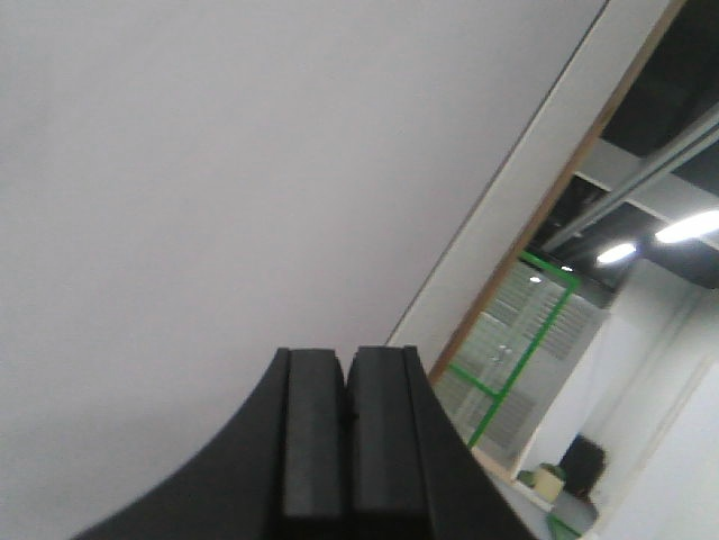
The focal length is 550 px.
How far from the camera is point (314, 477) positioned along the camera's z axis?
0.248 feet

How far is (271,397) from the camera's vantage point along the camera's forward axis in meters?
0.092

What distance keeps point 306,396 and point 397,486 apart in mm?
23

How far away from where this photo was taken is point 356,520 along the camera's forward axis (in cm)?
7.2

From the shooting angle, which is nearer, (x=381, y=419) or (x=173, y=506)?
(x=173, y=506)

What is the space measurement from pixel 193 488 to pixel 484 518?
0.115 ft

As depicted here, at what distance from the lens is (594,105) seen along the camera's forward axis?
52.2 centimetres

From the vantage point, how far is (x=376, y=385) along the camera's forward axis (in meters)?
0.094

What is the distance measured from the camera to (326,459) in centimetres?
7.9

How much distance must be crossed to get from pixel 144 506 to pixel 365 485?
2.8 cm

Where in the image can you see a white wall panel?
(226, 191)

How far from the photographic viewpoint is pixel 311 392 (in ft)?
0.304

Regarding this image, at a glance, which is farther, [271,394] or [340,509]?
[271,394]

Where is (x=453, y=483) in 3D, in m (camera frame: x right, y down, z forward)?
(0.014, 0.031, 0.073)

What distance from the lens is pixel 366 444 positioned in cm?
8.1

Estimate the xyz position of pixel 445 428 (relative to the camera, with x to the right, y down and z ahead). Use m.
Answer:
(0.015, 0.028, 0.086)

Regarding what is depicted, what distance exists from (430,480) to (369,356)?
31 mm
